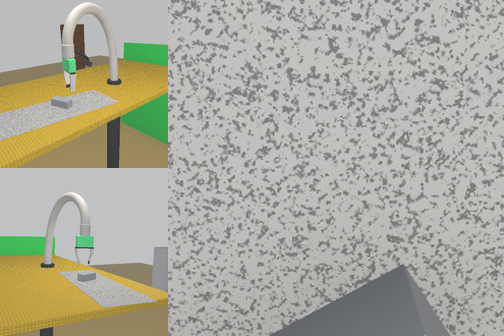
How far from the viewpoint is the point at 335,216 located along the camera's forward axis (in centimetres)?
18.9

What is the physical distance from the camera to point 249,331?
20.1cm

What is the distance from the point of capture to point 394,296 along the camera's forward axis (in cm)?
18.4

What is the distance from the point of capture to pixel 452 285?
19.9 cm
